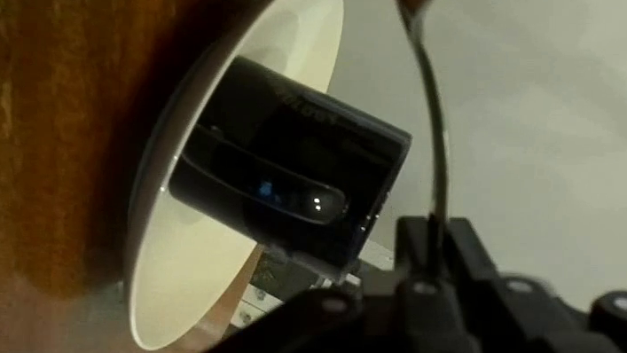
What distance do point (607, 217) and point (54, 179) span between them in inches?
81.03

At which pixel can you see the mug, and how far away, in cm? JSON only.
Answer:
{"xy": [289, 151], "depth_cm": 29.0}

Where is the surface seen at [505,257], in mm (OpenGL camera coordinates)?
(675, -287, -2290)

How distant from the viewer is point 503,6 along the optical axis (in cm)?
176.7

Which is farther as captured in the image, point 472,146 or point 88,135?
point 472,146

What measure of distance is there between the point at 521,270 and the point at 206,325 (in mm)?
1936

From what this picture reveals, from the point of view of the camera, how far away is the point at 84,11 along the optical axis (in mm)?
207

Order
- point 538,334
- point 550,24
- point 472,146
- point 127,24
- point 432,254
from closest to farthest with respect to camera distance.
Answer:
point 538,334 < point 432,254 < point 127,24 < point 550,24 < point 472,146

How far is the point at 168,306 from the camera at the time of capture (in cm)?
36.5

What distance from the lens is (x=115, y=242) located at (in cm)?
30.7

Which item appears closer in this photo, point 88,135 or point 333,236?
point 88,135

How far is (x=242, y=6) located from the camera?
0.317 meters

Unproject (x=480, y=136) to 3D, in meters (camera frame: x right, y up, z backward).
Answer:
(0.524, 0.126, -2.048)

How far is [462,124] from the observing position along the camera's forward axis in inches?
80.67

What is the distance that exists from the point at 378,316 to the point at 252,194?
0.479ft

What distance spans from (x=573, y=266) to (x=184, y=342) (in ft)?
6.384

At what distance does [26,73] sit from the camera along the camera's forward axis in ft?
0.639

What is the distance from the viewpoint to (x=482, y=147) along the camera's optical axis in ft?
6.783
